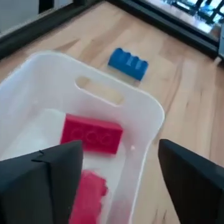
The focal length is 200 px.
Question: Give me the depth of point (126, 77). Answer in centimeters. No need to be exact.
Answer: 35 cm

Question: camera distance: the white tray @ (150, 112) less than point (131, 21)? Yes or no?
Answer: yes

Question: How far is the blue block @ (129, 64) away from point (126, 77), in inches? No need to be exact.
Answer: 1 in

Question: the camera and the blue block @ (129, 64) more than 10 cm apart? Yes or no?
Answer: yes

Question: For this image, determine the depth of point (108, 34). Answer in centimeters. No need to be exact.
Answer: 42 cm

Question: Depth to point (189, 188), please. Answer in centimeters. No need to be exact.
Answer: 7 cm

